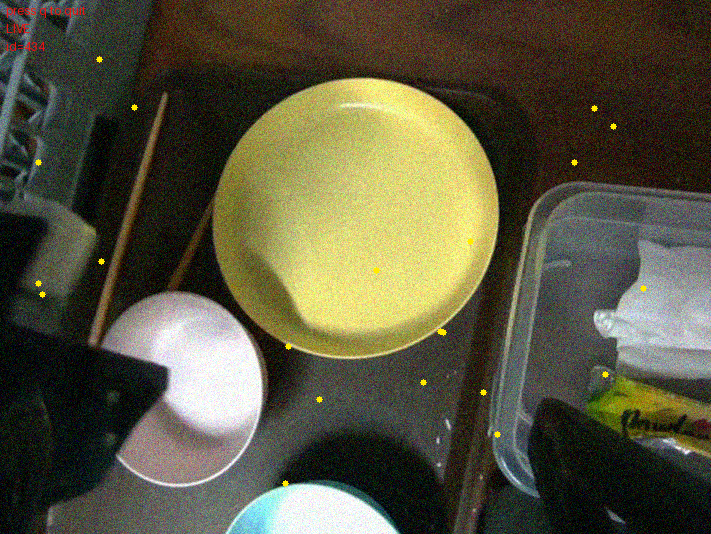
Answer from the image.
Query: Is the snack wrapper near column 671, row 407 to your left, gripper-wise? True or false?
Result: false
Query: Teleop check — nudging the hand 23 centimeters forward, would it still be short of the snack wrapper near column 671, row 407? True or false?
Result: false
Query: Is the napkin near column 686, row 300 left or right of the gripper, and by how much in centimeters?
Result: 20.6 centimeters to the right
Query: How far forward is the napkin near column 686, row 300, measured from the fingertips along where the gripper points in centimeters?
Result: approximately 14.7 centimeters
